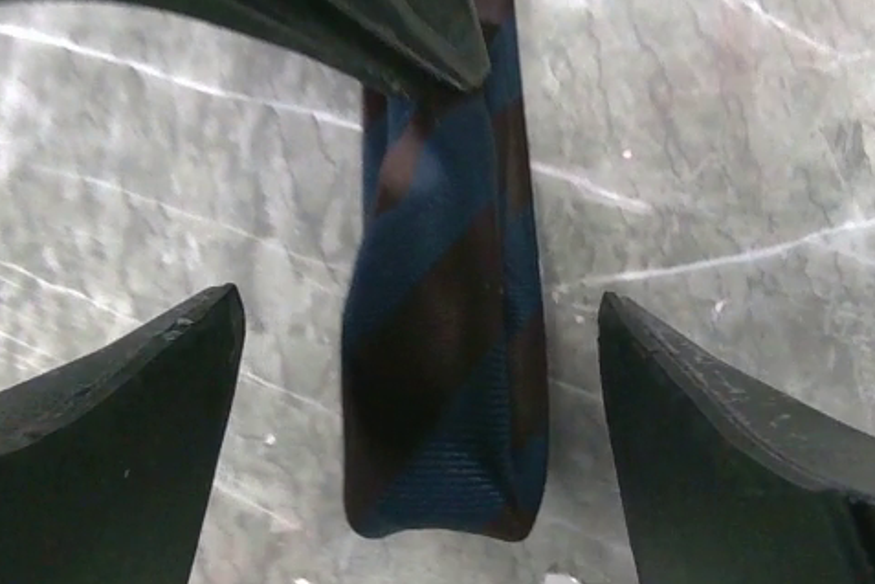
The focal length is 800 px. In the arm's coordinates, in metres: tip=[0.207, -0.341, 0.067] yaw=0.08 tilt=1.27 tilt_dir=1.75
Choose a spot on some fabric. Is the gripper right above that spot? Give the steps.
Fabric: pixel (444, 318)
Where the gripper would land: (441, 327)
Offset right in the picture ≈ 0.001 m
Offset up in the picture ≈ 0.002 m
Picture right, in the arm's axes = (cos(yaw), sin(yaw)) = (cos(0.08), sin(0.08)) = (0.997, 0.080)
Picture up, in the arm's axes = (-sin(yaw), cos(yaw)) = (-0.080, 0.997)
Move = offset right × picture right + offset up × picture up = 0.001 × (0.997, 0.080) + 0.002 × (-0.080, 0.997) = (0.001, 0.002) m
Goal = tip + move = (0.207, -0.341) + (0.001, 0.002) = (0.208, -0.339) m
Length of the move = √(0.001² + 0.002²) = 0.002 m
Lined up (within 0.02 m)? 0.002 < 0.02, so yes
